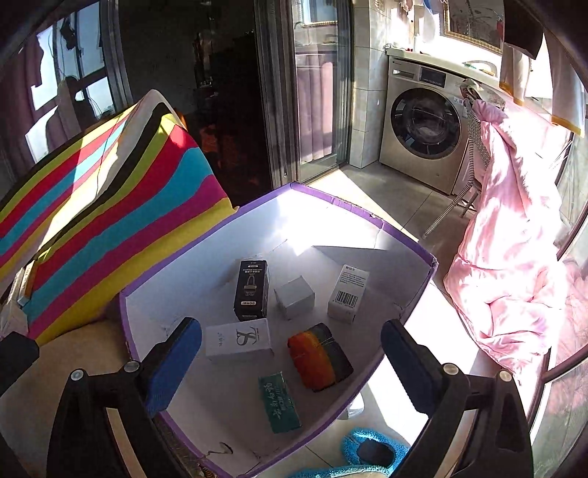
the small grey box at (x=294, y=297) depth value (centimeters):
29.1
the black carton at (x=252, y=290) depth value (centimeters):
30.2
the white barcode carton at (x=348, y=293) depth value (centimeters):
28.7
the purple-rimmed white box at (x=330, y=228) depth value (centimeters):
33.9
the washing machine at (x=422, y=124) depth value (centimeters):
107.5
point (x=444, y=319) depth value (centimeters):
72.7
